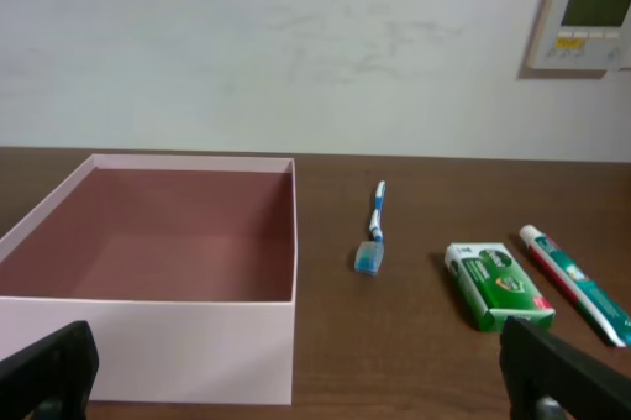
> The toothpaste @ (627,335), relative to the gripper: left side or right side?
right
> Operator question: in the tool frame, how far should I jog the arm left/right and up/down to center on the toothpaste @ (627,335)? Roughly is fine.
right by 26 cm, down by 15 cm
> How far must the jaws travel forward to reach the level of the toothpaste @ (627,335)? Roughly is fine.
17 cm
